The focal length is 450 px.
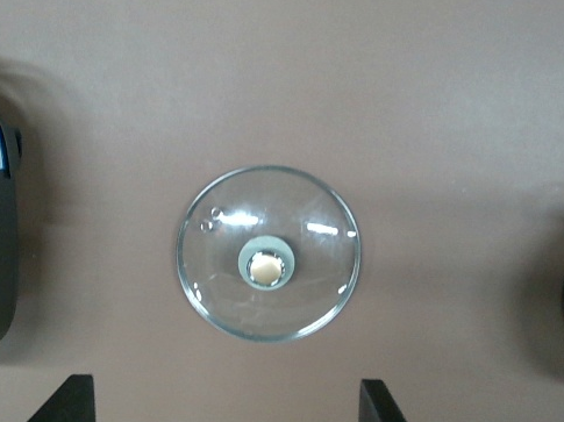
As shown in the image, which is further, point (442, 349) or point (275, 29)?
point (442, 349)

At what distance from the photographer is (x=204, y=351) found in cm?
61.5

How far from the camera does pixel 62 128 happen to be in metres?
0.562

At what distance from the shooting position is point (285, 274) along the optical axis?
22.08 inches

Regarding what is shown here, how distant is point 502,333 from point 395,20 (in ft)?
1.418

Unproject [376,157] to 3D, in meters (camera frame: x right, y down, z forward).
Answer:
(0.118, -0.067, 0.579)

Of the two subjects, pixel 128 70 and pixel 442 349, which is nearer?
pixel 128 70

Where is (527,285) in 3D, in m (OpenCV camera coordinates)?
(0.326, 0.100, 0.611)

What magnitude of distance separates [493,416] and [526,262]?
22.9 centimetres

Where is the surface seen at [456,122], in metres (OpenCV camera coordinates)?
(0.215, -0.109, 0.575)

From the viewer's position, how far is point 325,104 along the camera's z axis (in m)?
0.567

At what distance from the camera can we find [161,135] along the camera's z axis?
0.567 metres

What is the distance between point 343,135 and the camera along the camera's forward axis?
573 millimetres

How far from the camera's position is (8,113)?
0.556 metres

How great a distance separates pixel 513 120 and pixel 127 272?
0.531m

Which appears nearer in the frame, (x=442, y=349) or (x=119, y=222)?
(x=119, y=222)

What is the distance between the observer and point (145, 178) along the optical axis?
575 millimetres

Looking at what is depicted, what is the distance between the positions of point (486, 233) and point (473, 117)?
0.148m

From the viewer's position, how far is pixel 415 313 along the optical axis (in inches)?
24.16

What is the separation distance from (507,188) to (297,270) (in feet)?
0.943

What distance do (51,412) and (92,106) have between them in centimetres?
51.1
